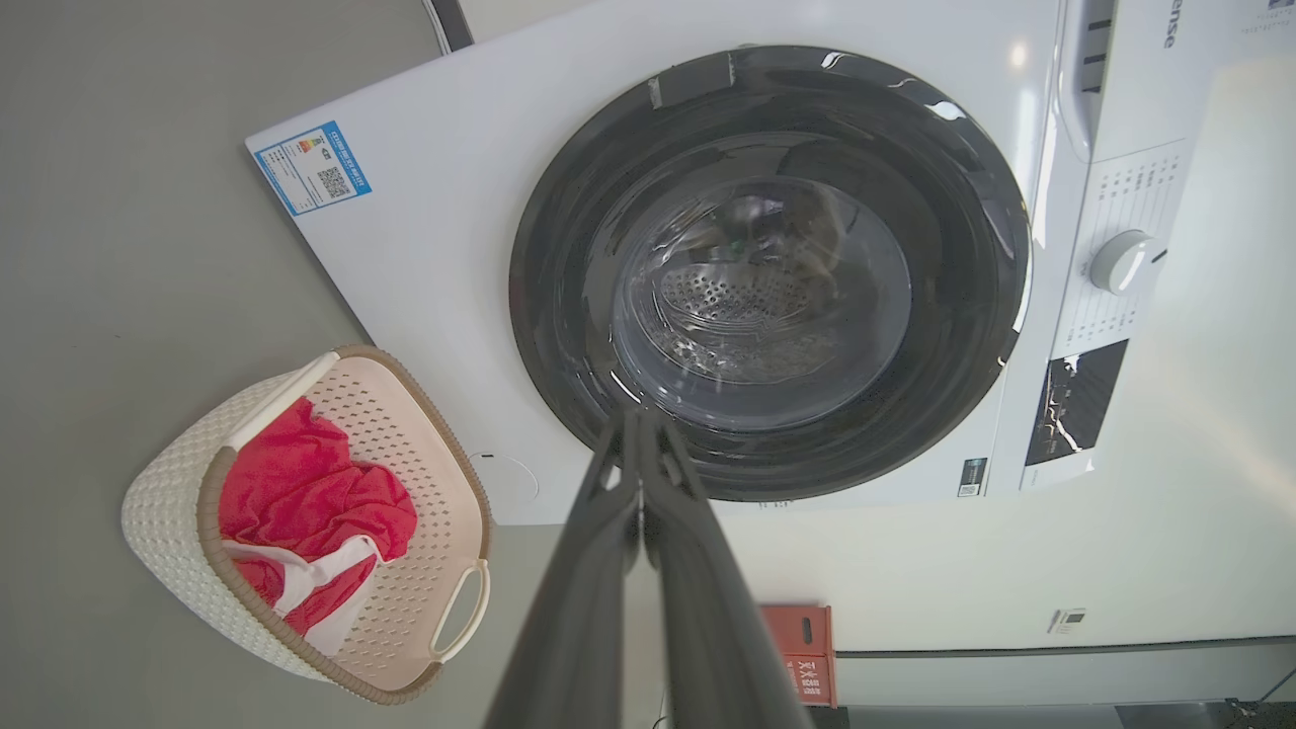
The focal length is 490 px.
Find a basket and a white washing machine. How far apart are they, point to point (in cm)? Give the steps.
Basket: at (361, 391), depth ≈ 48.9 cm
White washing machine: at (785, 219), depth ≈ 45.2 cm
Offset across the image ≈ 44.1 cm
Depth offset = 48.9 - 45.2 = 3.7 cm
Distance = √(offset across the image² + depth offset²) = √(44.1² + 3.7²) = 44.3 cm
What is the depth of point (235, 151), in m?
0.50
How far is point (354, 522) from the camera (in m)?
0.47
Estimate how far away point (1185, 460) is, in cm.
105.6
